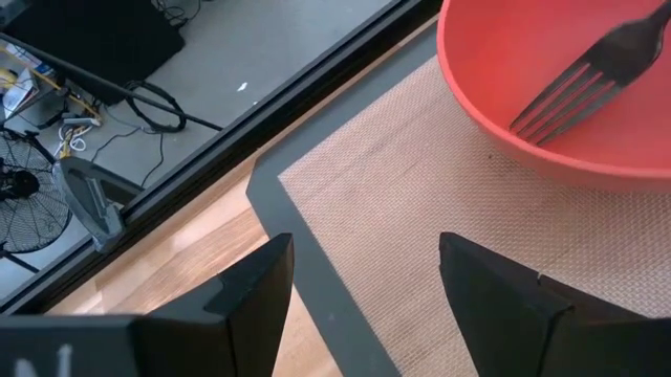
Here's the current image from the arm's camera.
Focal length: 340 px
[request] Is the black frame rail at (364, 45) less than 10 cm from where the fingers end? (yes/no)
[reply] No.
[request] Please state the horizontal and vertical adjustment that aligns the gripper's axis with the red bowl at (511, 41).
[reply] To line the gripper up with the red bowl at (511, 41) in its own frame, it should move 8.5 cm right and 7.0 cm up.
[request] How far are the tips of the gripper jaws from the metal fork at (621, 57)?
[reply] Roughly 15.9 cm.
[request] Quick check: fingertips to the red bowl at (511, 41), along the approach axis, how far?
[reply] 10.7 cm more.
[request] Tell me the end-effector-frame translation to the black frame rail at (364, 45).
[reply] You'd move 0.8 cm right, 7.1 cm up and 17.3 cm forward.
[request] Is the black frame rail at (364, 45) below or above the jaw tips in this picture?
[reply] The black frame rail at (364, 45) appears above the jaw tips in the picture.
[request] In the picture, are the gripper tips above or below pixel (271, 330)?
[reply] The gripper tips appear above pixel (271, 330) in the picture.
